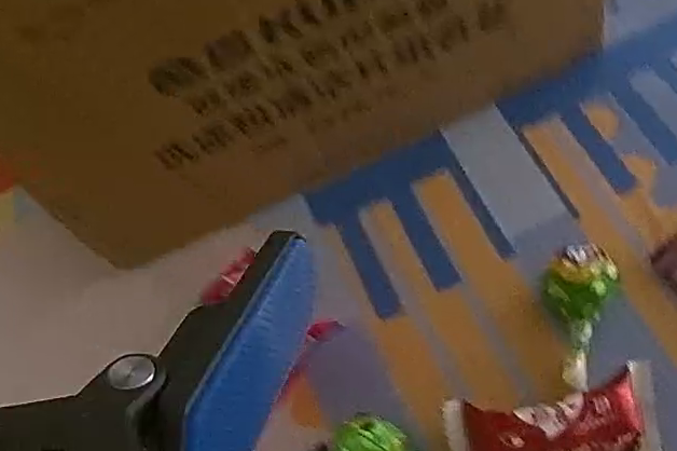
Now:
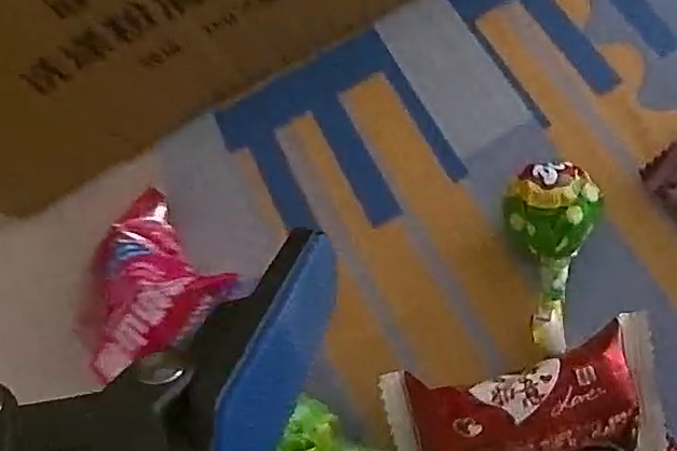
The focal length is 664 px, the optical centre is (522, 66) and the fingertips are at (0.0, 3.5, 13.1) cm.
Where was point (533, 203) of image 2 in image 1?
[566, 276]
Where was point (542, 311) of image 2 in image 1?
[570, 358]
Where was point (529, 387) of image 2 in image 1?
[559, 412]
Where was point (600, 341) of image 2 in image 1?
[614, 381]
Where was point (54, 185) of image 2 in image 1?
[161, 243]
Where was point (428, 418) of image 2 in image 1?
[479, 434]
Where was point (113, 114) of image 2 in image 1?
[221, 189]
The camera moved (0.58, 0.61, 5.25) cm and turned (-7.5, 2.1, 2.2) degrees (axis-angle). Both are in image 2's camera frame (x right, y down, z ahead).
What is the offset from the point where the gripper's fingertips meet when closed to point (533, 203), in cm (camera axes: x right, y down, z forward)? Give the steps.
Same point in image 1: (566, 276)
Lens distortion: too large to triangulate
Depth ≈ 15.7 cm
Right of the camera = (x - centre x) · depth / focal length = (533 - 522) · 15.7 / 664 = 0.3 cm
Down from the camera = (y - centre y) · depth / focal length = (203 - 66) · 15.7 / 664 = 3.2 cm
From the fingertips = (right, down, depth) - fingertips = (0.3, 3.2, 15.7) - (0.0, 3.5, 13.1) = (0.3, -0.3, 2.6) cm
Between the fingers? no
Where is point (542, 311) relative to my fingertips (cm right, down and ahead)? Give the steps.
Same point in image 1: (570, 358)
Lens distortion: too large to triangulate
Depth ≈ 15.6 cm
Right of the camera ≈ 0.5 cm
Down from the camera ≈ 6.0 cm
From the fingertips = (right, down, depth) - fingertips = (0.5, 6.0, 15.6) - (0.0, 3.5, 13.1) = (0.5, 2.5, 2.5) cm
Between the fingers? no
